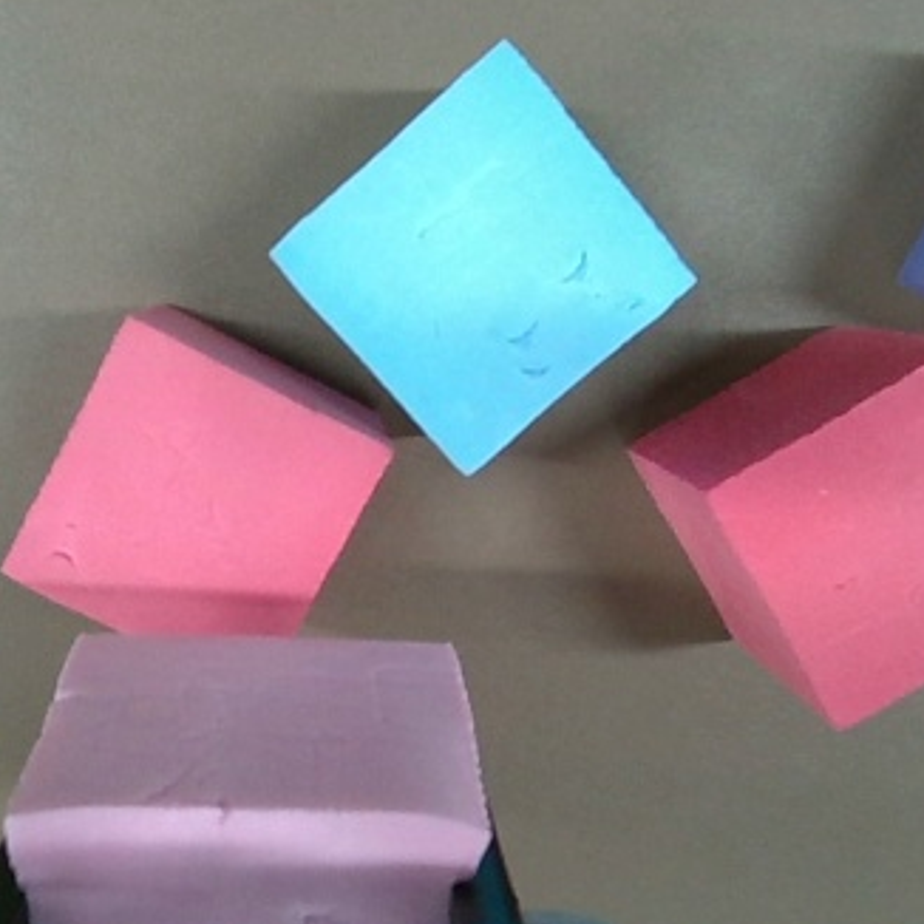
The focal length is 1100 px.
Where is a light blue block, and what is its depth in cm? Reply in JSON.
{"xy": [480, 253], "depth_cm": 21.3}
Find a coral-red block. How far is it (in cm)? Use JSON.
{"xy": [194, 477], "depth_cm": 22.0}
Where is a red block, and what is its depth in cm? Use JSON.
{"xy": [863, 517], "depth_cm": 22.3}
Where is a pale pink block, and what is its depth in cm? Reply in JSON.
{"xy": [248, 911], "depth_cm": 12.9}
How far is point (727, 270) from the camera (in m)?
0.272
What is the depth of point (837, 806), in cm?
29.9
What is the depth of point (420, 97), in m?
0.264
